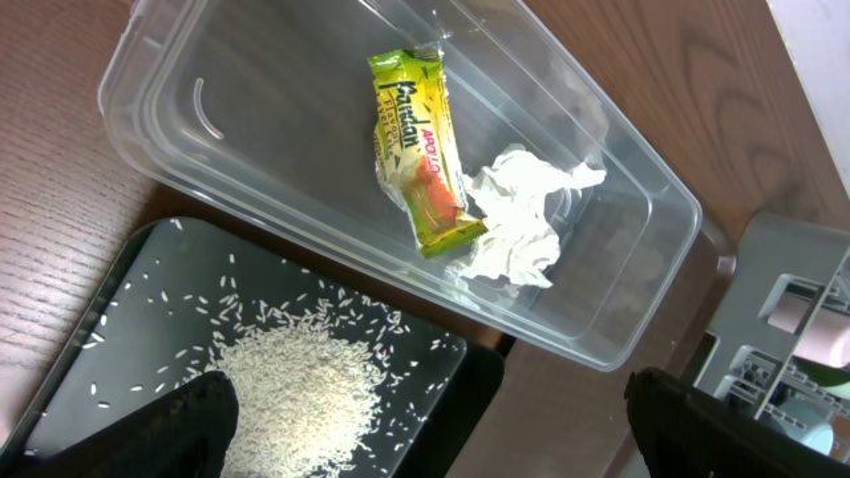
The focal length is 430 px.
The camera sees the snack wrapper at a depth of 27.4 centimeters.
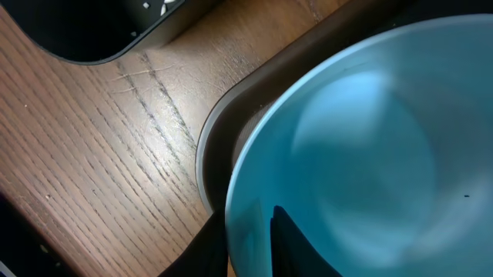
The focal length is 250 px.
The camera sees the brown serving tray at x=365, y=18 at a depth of 9.3 centimeters.
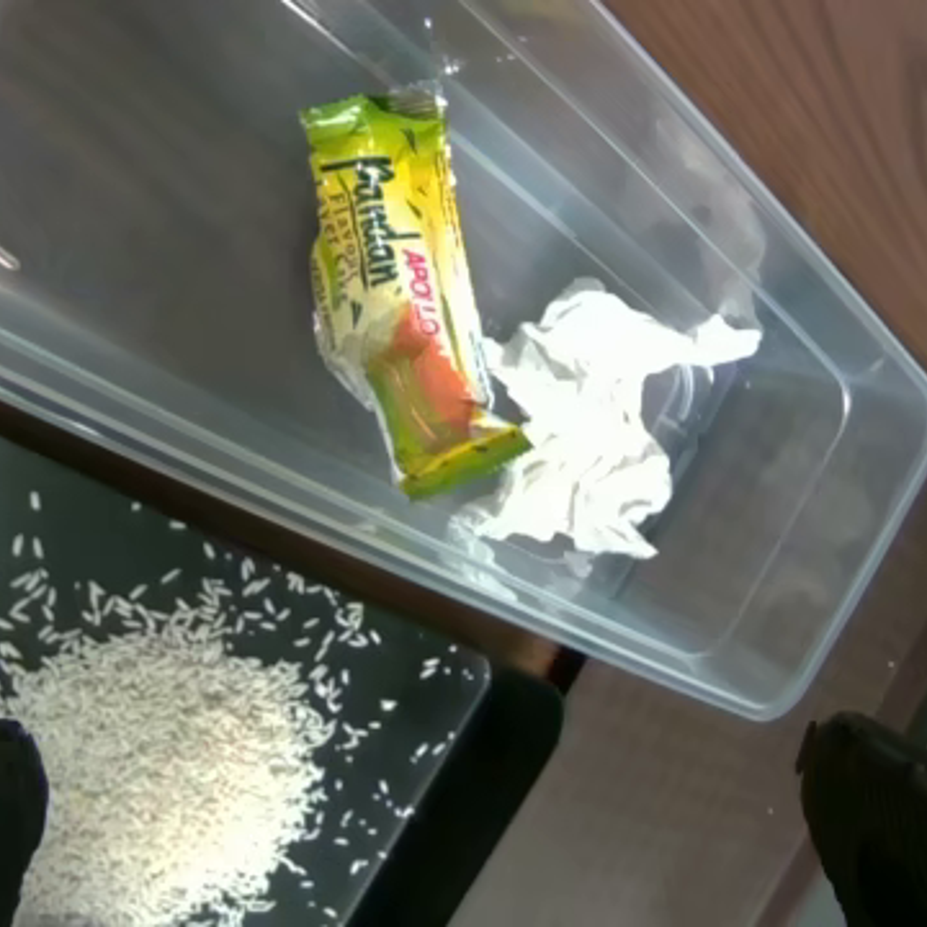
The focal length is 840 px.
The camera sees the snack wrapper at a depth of 25.8 centimeters.
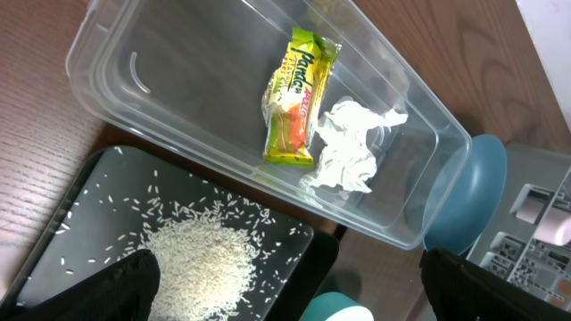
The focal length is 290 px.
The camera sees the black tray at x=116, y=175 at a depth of 23.7 centimeters.
